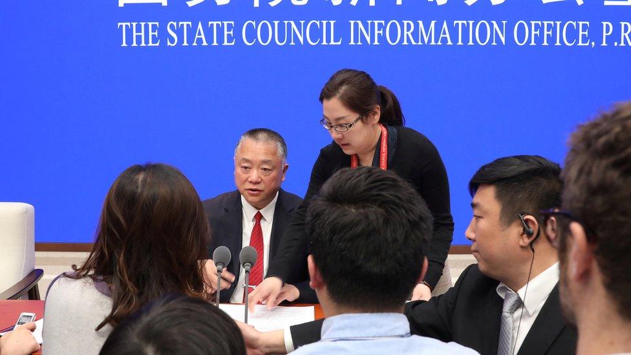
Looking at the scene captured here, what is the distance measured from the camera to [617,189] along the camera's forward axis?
0.74m

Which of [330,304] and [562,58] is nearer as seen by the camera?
[330,304]

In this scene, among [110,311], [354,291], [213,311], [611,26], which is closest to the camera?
[213,311]

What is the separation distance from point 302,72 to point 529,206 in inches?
110

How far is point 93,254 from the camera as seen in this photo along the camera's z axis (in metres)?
1.75

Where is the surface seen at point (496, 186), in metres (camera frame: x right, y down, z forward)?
(0.48, 0.02, 1.83)

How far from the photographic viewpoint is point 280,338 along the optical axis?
6.57 feet

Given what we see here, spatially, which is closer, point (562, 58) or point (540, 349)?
point (540, 349)

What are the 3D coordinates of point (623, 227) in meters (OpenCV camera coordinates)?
(0.33, 0.05, 0.74)

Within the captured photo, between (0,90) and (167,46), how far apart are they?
46.5 inches

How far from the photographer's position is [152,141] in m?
4.48

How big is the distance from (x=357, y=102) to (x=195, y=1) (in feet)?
6.25

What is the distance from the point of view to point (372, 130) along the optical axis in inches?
114

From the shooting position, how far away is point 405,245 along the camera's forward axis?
4.35 ft

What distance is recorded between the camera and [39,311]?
2625mm

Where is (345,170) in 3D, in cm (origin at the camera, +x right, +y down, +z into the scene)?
(6, -2, 146)

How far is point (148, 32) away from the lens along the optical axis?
4387 mm

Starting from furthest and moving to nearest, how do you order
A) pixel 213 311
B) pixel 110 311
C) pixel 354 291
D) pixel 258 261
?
pixel 258 261 > pixel 110 311 > pixel 354 291 > pixel 213 311

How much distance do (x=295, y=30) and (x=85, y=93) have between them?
144cm

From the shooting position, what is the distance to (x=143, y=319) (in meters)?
0.99

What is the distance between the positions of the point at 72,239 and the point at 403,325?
12.5ft

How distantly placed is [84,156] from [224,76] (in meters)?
1.07
